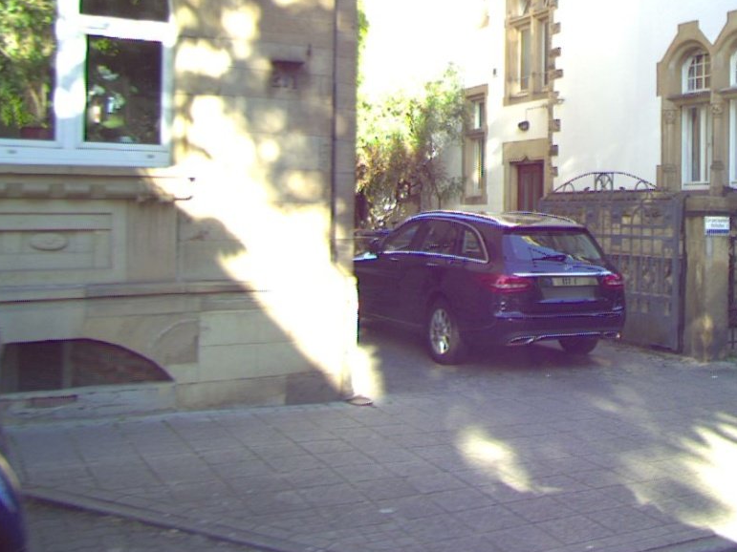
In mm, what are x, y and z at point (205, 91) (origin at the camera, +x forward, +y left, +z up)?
(6930, 1160, 1294)

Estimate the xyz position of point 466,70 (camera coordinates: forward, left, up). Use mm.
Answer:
(20051, -2130, 4292)

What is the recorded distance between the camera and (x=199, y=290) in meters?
6.91

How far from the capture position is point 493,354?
9191 mm

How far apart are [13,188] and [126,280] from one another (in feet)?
3.02

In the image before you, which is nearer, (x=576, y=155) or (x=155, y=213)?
(x=155, y=213)

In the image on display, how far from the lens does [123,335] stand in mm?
6782

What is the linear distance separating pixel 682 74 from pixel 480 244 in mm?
6512

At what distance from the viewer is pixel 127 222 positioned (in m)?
6.81

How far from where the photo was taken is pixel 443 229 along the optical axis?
33.5ft

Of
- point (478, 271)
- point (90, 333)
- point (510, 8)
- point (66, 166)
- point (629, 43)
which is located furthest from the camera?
point (510, 8)

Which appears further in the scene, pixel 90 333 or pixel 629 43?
pixel 629 43

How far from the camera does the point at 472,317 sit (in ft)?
28.7

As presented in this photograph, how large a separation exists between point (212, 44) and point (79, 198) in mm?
1398

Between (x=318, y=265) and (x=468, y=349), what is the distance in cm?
285

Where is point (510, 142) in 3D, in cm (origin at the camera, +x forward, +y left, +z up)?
(1848, -286, 255)

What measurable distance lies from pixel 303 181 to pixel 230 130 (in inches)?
26.3

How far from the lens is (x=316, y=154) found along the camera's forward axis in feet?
23.9

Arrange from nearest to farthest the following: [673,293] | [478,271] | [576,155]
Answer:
[478,271], [673,293], [576,155]

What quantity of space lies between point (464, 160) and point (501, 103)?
2.03 m

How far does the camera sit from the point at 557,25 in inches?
628

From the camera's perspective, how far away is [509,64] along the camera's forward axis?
61.2 ft

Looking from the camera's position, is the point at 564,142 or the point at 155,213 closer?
the point at 155,213
